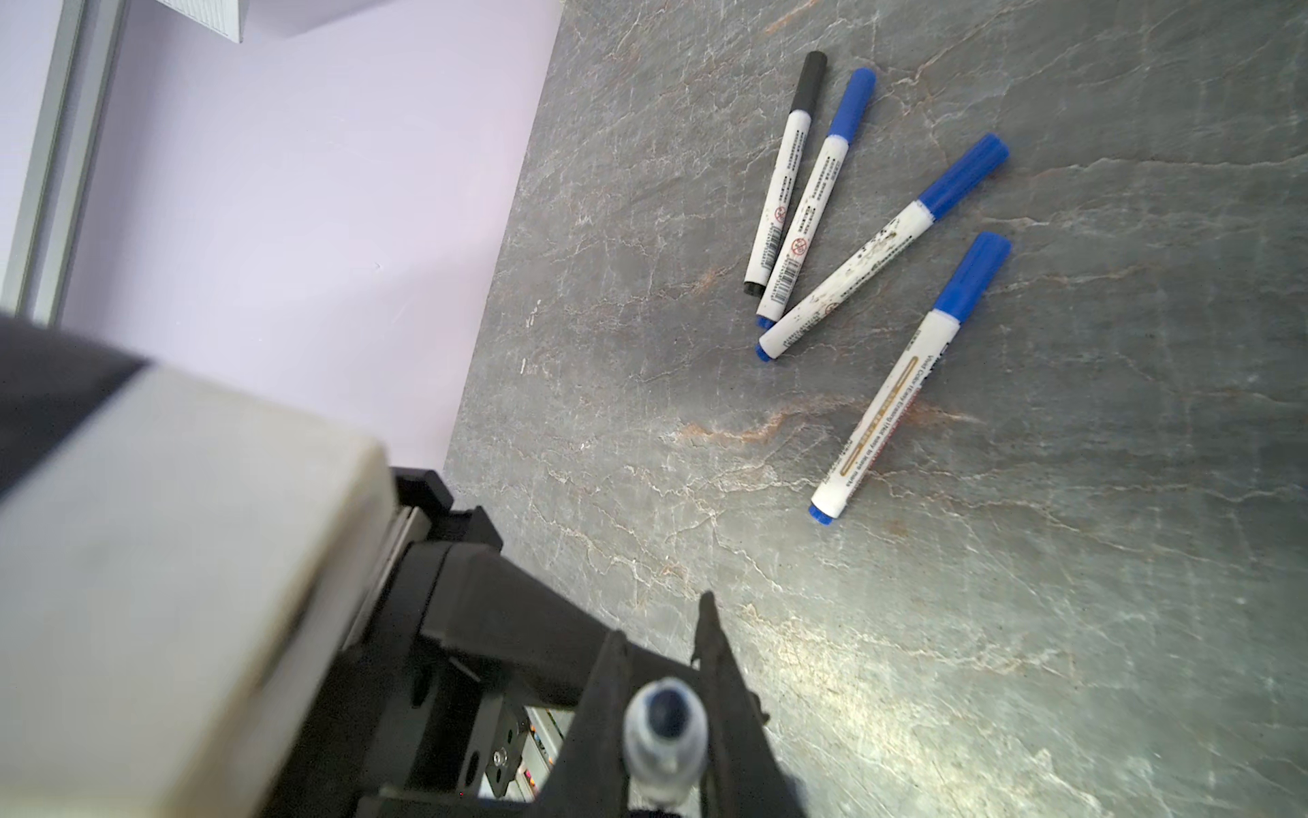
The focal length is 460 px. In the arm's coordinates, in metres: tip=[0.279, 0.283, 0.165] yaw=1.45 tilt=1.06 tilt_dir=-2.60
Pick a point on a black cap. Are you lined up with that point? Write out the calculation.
Black cap: pixel (815, 63)
Where the gripper would land if lowered vertically: (922, 595)
Gap right in the image ≈ -0.011 m
Gap up in the image ≈ 0.274 m
Image right, in the arm's axes = (cos(yaw), sin(yaw)) = (cos(1.45), sin(1.45)) = (0.121, 0.993)
Image up, in the arm's axes = (-sin(yaw), cos(yaw)) = (-0.993, 0.121)
Move = gap right × image right + gap up × image up = -0.011 × (0.121, 0.993) + 0.274 × (-0.993, 0.121) = (-0.273, 0.022) m
New position = tip + move = (0.279, 0.283) + (-0.273, 0.022) = (0.006, 0.305) m
Length of the move = √((-0.273)² + 0.022²) = 0.274 m
Lined up (within 0.02 m)? 0.274 ≥ 0.02, so no
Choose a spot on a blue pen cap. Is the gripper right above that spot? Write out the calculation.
Blue pen cap: pixel (860, 86)
Where the gripper would land if lowered vertically: (922, 595)
Gap right in the image ≈ 0.011 m (measured in the arm's xy plane; from this camera angle, the point appears left of the landing spot)
Gap up in the image ≈ 0.238 m
Image right, in the arm's axes = (cos(yaw), sin(yaw)) = (cos(1.45), sin(1.45)) = (0.121, 0.993)
Image up, in the arm's axes = (-sin(yaw), cos(yaw)) = (-0.993, 0.121)
Move = gap right × image right + gap up × image up = 0.011 × (0.121, 0.993) + 0.238 × (-0.993, 0.121) = (-0.235, 0.040) m
New position = tip + move = (0.279, 0.283) + (-0.235, 0.040) = (0.044, 0.323) m
Length of the move = √((-0.235)² + 0.040²) = 0.238 m
Lined up (within 0.02 m)? 0.238 ≥ 0.02, so no
